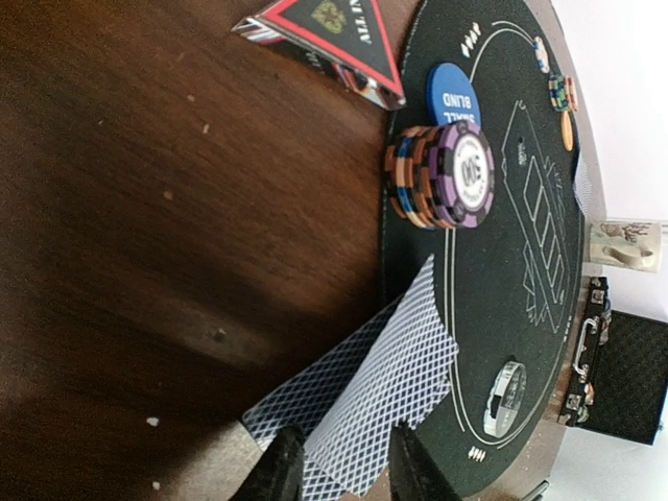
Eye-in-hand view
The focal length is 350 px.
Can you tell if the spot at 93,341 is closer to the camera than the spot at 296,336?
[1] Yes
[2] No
[1]

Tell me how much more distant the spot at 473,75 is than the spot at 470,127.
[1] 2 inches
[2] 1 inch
[1]

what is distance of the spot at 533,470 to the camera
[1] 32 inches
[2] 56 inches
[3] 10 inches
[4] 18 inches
[4]

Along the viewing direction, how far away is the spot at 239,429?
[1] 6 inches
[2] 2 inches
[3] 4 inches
[3]

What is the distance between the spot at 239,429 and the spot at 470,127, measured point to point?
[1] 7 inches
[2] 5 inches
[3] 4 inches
[2]

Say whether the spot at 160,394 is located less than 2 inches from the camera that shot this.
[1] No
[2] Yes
[1]

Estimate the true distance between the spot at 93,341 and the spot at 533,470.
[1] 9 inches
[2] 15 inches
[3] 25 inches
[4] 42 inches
[3]

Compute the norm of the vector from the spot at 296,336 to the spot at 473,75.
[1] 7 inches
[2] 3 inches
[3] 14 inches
[1]

